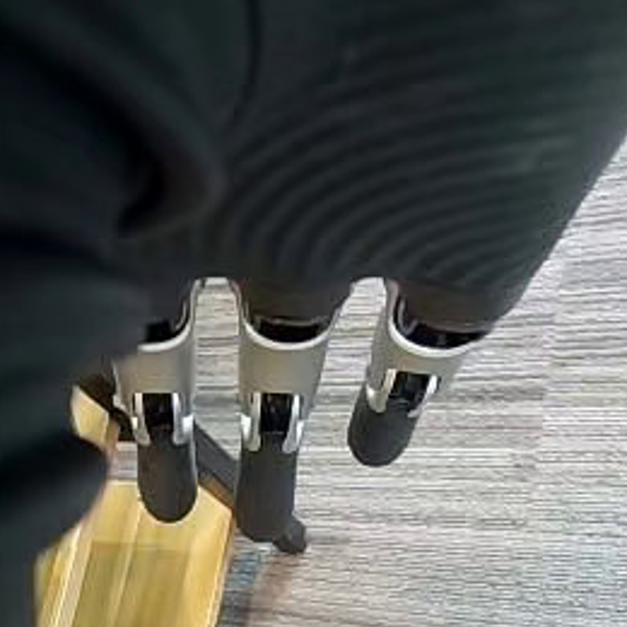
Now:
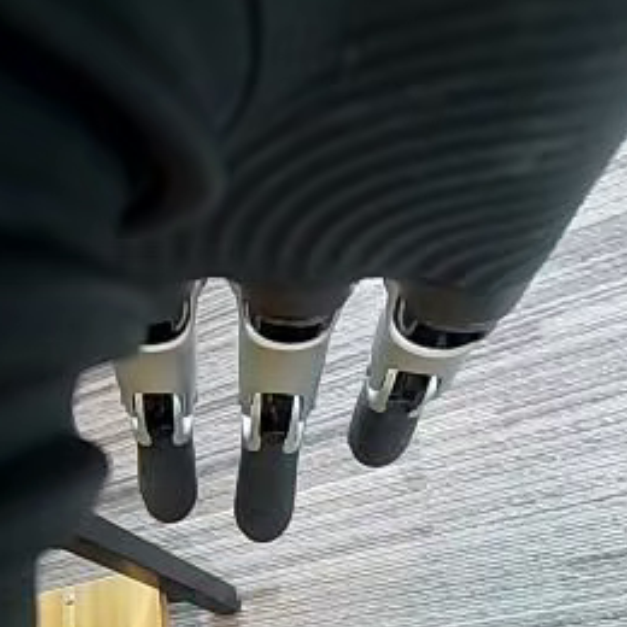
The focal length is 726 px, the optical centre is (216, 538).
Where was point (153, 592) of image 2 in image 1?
[224, 511]
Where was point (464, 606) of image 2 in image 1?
[533, 612]
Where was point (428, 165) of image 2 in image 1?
on the gripper
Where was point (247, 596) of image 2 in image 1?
[314, 540]
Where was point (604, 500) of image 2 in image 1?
out of view
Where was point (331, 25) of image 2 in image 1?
on the gripper
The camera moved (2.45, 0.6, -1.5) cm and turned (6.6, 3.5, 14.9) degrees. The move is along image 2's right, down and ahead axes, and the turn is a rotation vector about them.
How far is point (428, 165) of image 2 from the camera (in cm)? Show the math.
Match in image 1: it moves with the camera, so can't triangulate
Depth ~ 6.0 cm
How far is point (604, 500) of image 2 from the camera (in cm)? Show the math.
Match in image 1: out of view, so can't triangulate
Depth ~ 54.0 cm
